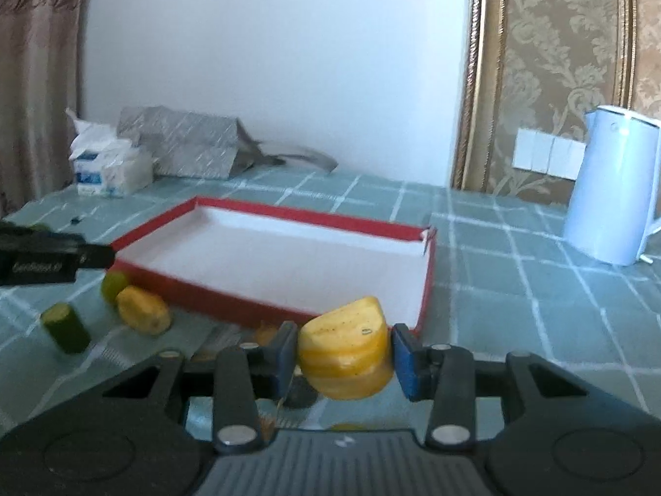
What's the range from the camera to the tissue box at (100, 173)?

536 mm

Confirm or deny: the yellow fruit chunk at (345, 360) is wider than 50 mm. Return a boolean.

false

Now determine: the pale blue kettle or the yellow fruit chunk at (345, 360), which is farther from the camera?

the pale blue kettle

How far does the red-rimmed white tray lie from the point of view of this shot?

383 mm

